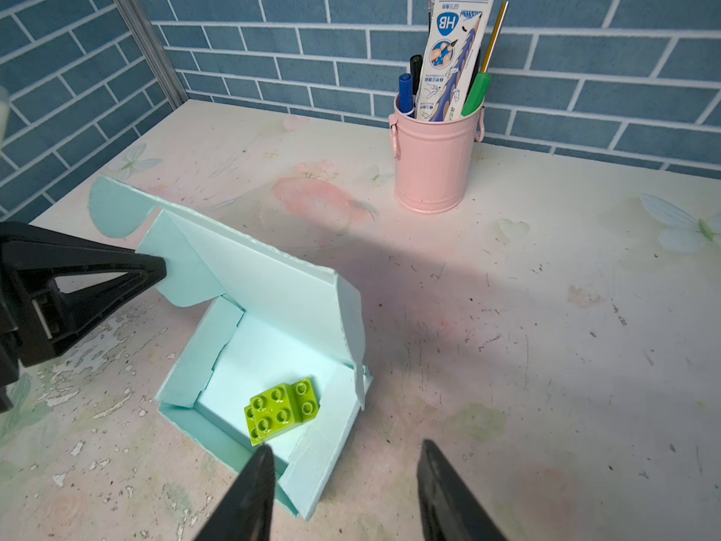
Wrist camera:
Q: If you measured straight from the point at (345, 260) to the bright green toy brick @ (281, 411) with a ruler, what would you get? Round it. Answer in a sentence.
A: Going straight from the point at (345, 260) to the bright green toy brick @ (281, 411) covers 19 centimetres.
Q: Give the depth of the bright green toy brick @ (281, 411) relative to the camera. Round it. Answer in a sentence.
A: Seen from the camera, the bright green toy brick @ (281, 411) lies at a depth of 24 centimetres.
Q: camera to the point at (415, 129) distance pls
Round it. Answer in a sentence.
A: In this image, the depth of the point at (415, 129) is roughly 34 centimetres.
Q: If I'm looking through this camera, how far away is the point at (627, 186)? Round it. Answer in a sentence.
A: Looking through the camera, the point at (627, 186) is about 41 centimetres away.
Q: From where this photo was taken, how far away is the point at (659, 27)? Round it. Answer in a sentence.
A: The z-distance from the camera to the point at (659, 27) is 34 centimetres.
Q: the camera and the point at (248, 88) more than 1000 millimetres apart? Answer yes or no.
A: no
